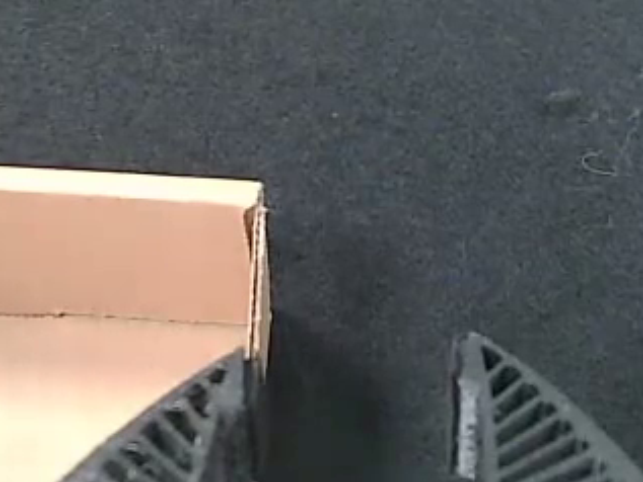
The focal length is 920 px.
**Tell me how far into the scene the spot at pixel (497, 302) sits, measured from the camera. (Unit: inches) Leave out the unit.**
9.0

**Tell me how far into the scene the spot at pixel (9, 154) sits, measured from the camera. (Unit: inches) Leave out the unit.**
10.1

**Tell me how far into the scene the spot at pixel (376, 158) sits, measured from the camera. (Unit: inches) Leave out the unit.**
9.9

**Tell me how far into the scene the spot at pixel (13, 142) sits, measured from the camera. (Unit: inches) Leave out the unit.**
10.2

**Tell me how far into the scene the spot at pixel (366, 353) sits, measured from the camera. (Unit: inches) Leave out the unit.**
8.7

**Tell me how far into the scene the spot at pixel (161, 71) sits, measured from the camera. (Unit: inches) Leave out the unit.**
10.7

